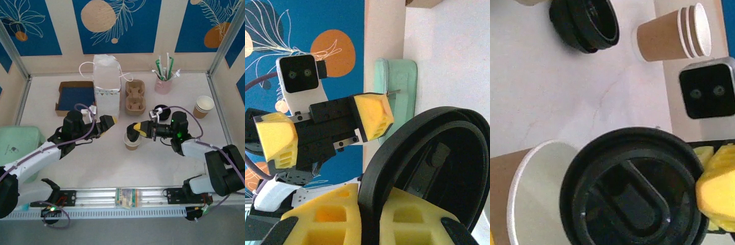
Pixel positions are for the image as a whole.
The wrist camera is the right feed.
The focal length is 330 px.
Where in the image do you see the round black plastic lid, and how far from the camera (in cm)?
(630, 204), 17.9 cm

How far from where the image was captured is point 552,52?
0.373 m

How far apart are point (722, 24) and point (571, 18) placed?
0.445 metres

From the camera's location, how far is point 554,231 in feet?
0.798

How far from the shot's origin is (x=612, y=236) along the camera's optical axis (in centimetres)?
18.1

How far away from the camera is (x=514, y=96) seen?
0.316 meters

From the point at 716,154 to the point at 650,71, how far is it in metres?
0.423

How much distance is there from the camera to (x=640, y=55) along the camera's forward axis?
0.573 metres

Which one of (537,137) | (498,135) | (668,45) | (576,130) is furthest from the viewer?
(668,45)

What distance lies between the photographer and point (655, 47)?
543 millimetres

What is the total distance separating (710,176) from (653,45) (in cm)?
39.7

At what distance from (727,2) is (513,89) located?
54.8cm

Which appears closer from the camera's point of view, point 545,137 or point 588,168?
point 588,168

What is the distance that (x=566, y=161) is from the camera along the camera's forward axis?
24.2cm

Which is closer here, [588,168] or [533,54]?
[588,168]

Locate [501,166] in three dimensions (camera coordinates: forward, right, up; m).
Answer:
(0.210, -0.069, -0.027)

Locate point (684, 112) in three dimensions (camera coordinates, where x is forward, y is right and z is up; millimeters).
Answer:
(737, 162, 22)

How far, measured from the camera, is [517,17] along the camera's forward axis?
331mm
